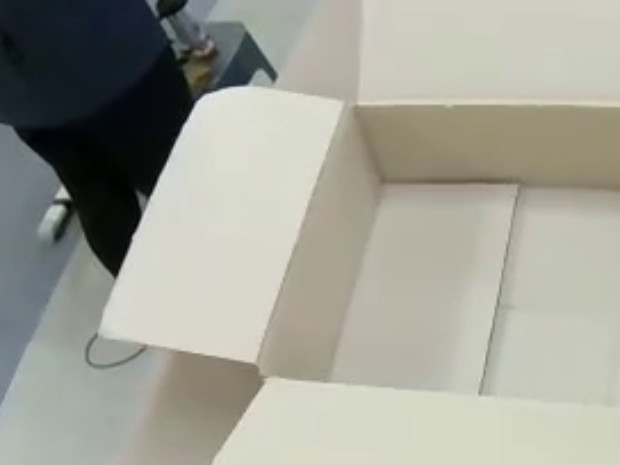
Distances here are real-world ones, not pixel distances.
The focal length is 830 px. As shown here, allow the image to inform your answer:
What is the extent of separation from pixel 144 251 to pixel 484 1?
325 millimetres

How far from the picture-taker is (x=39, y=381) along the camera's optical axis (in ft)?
6.39

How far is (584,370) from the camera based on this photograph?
1.873ft

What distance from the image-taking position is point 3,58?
1.13 meters

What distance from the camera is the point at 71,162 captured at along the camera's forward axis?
1422 mm

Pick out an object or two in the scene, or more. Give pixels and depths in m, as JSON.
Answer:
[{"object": "box", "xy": [561, 251], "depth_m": 0.641}]

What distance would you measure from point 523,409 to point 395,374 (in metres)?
0.17

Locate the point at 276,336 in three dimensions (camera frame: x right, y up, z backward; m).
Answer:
(-0.023, -0.070, -0.561)

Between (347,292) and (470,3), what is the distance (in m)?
0.25

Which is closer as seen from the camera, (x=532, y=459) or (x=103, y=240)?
(x=532, y=459)

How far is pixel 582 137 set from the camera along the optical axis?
628 millimetres

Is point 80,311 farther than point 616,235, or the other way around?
point 80,311

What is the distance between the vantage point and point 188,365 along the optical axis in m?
0.69

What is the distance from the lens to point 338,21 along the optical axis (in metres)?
0.92

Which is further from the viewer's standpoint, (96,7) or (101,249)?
(101,249)

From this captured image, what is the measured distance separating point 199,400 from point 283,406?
182mm

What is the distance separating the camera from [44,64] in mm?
1137

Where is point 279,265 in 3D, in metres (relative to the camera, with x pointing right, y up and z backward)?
(-0.022, -0.023, -0.579)
